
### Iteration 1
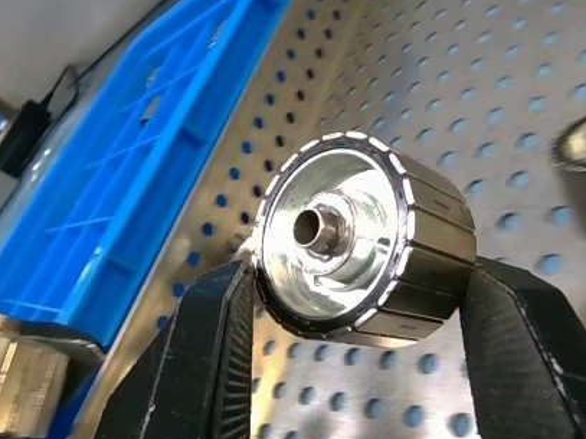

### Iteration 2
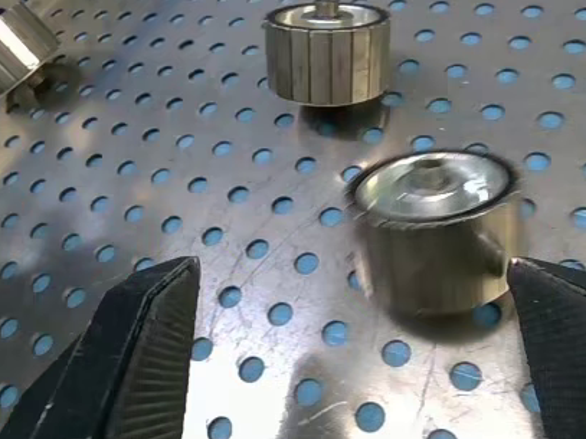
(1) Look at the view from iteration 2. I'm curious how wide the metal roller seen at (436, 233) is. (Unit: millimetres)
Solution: 35
